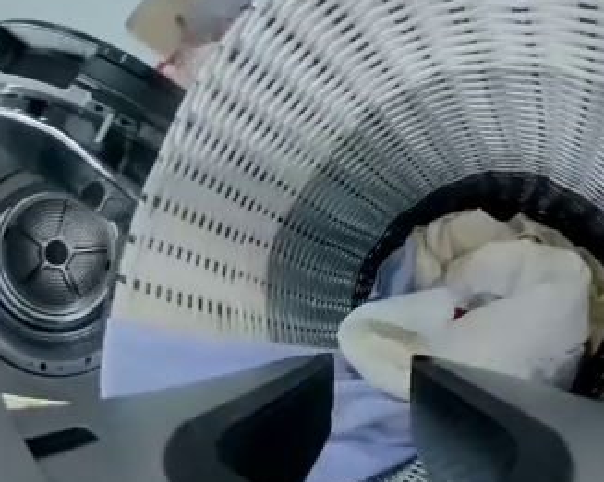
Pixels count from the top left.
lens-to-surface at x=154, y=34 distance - 49.0in
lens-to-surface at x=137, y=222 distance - 9.3in
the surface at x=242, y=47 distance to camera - 7.0in
